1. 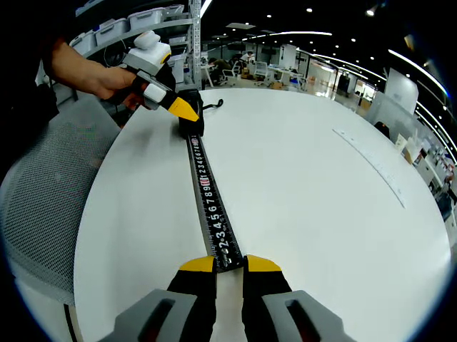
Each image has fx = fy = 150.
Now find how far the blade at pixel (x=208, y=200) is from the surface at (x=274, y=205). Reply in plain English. 7.3 centimetres
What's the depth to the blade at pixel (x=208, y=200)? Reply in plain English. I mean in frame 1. The depth is 15.4 centimetres.
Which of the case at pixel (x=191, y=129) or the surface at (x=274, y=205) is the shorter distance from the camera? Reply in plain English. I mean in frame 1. The surface at (x=274, y=205) is closer to the camera.
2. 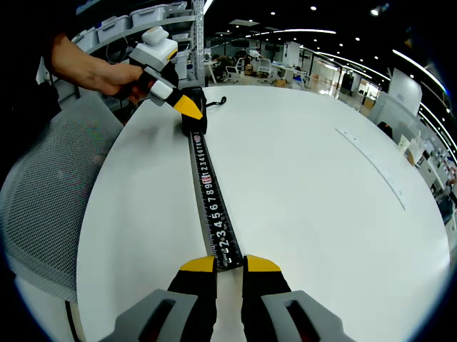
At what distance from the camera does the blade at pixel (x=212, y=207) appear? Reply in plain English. 14.6 centimetres from the camera.
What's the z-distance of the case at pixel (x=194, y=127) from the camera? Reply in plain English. The case at pixel (x=194, y=127) sits about 25.1 centimetres away.
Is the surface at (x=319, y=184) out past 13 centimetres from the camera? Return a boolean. True
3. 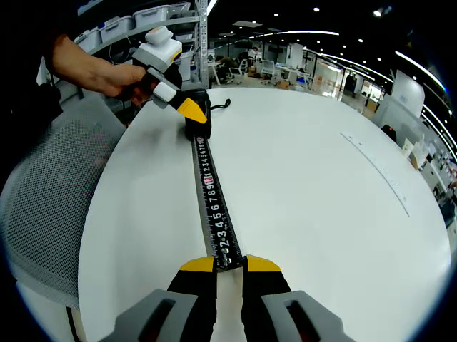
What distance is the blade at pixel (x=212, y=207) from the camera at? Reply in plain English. It's 14.6 centimetres away.
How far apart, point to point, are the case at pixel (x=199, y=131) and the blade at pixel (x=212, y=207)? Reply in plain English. Around 15.7 centimetres.
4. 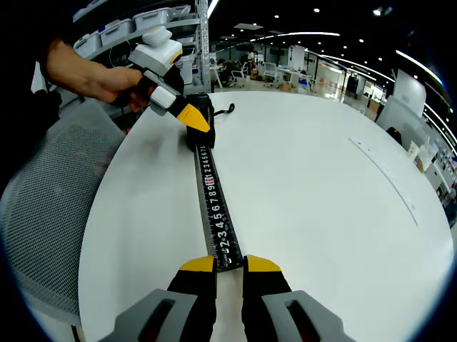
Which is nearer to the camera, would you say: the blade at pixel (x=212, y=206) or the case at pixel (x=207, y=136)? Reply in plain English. The blade is closer.
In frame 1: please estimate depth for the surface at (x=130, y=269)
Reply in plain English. Somewhere near 10.3 centimetres.
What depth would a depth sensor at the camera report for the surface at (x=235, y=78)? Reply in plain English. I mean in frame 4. Estimated at 290.8 centimetres.
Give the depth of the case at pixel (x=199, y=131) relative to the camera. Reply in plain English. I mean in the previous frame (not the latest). It's roughly 25.0 centimetres from the lens.
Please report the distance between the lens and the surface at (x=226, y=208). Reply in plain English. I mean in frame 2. Roughly 14.8 centimetres.
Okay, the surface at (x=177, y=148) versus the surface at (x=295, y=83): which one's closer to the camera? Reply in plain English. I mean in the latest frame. The surface at (x=177, y=148) is closer to the camera.
